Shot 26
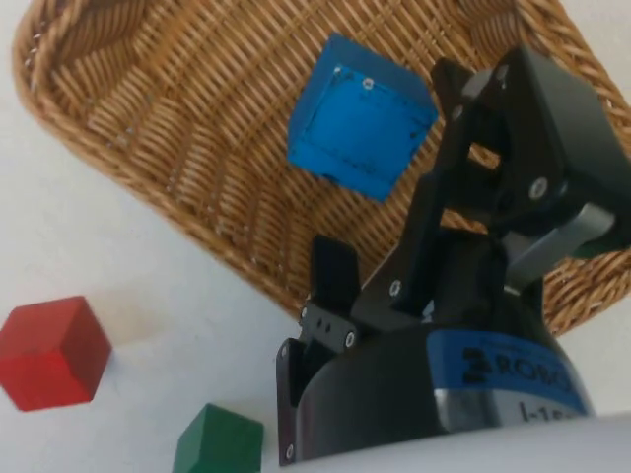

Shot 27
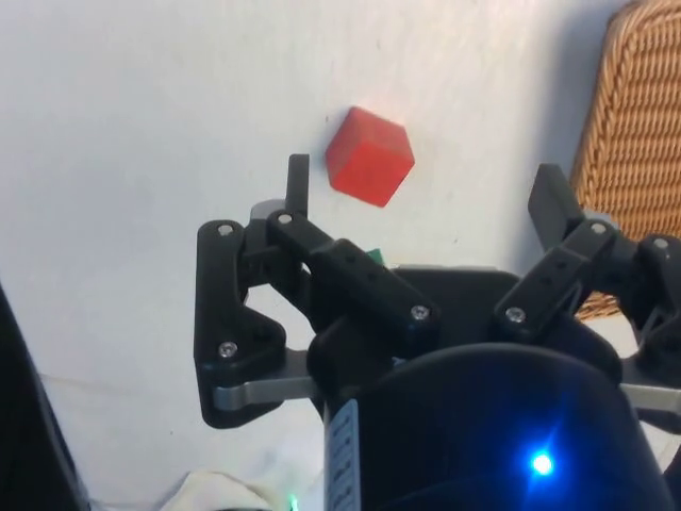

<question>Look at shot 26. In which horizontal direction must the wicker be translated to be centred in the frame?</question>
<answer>right</answer>
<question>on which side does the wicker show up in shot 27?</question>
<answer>right</answer>
